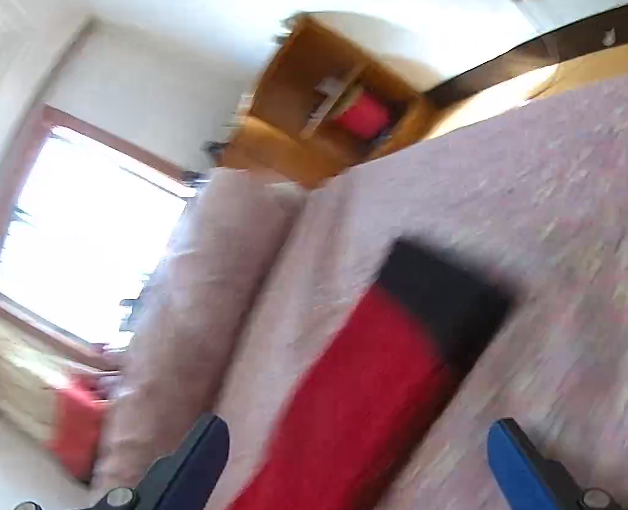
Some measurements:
The surface at x=161, y=173 has a depth from the camera of 245 cm.
The image puts the surface at x=177, y=112 at a depth of 243 cm.
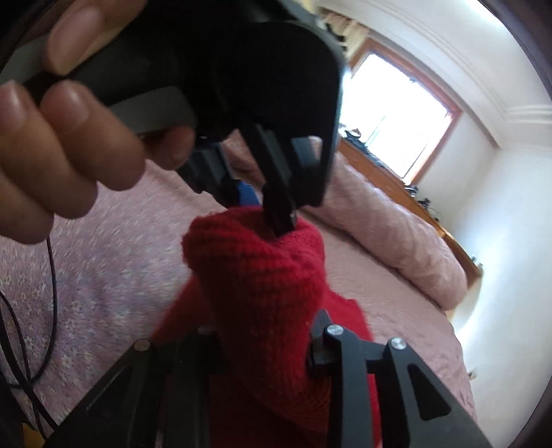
The surface at x=401, y=203 has a depth from the camera of 198 cm.
The image puts the surface at x=199, y=341 at a depth of 7 cm.
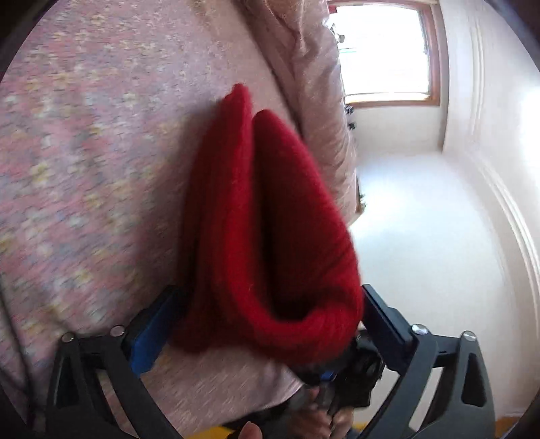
The surface at x=401, y=106 has a depth from the camera of 215 cm.
The image puts the surface at x=420, y=157 at a depth of 242 cm.
